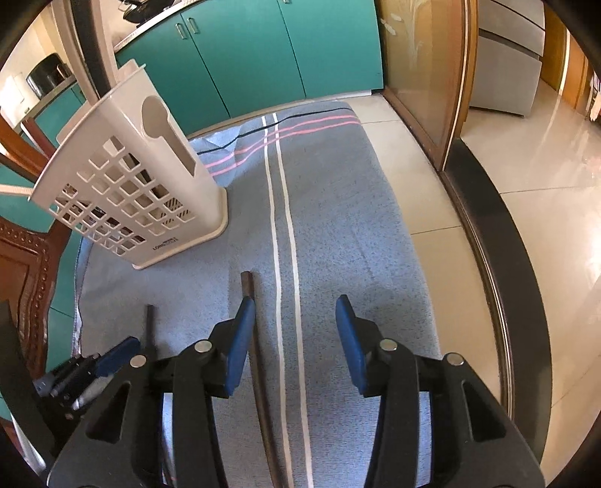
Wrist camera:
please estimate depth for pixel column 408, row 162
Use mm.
730 millimetres.
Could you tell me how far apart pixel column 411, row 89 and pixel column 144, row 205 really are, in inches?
38.2 inches.
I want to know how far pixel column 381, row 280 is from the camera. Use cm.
13.3 centimetres.
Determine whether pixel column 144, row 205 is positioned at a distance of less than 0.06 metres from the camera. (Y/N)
N.
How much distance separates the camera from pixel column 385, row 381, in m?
0.062 metres.
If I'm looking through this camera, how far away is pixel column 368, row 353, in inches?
2.9 inches.
